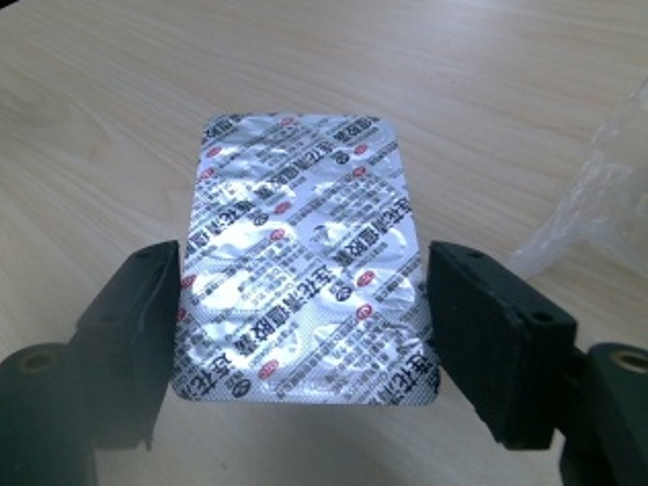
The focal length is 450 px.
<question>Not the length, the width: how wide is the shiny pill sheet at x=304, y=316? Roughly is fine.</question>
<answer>5cm</answer>
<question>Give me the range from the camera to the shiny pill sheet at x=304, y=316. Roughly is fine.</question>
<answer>9cm</answer>
